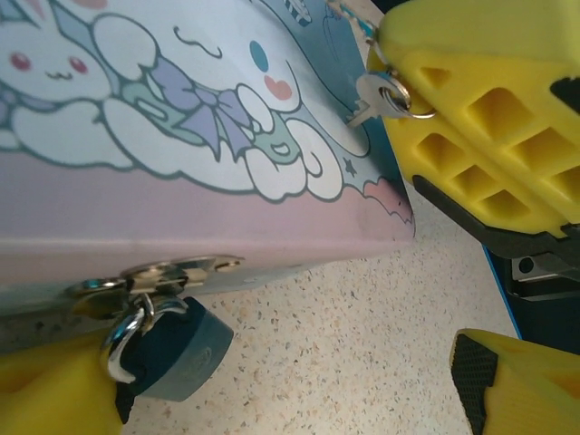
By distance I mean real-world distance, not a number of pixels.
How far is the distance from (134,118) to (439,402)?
0.28 m

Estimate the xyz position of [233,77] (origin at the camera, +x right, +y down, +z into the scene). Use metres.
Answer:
(-0.011, -0.027, 0.068)

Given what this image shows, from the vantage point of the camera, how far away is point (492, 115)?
0.252ft

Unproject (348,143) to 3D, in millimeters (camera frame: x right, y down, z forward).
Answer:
(15, -19, 93)

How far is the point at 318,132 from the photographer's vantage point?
8.3 centimetres

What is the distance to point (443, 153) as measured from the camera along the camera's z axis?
0.09 m

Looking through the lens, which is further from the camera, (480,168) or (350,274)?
(350,274)

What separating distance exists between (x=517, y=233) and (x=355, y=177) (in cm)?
4.7

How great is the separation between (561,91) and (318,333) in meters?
0.14

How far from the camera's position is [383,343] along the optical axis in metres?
0.22

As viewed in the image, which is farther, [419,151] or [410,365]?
[410,365]

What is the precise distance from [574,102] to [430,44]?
28 mm

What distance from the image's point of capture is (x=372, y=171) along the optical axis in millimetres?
98

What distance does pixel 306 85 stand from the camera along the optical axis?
8.7 cm

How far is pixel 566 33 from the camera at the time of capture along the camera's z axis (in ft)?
0.20

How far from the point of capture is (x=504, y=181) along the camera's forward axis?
0.278 ft

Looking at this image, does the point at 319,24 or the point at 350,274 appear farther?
the point at 350,274

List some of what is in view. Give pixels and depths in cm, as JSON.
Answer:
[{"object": "metal hasp", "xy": [159, 276], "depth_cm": 5.8}, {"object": "key", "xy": [376, 99], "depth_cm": 8.5}, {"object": "padlock", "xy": [177, 348], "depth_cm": 7.7}, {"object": "speckled table", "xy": [362, 344], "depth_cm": 20.3}, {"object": "tin", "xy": [200, 231], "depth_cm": 4.8}]
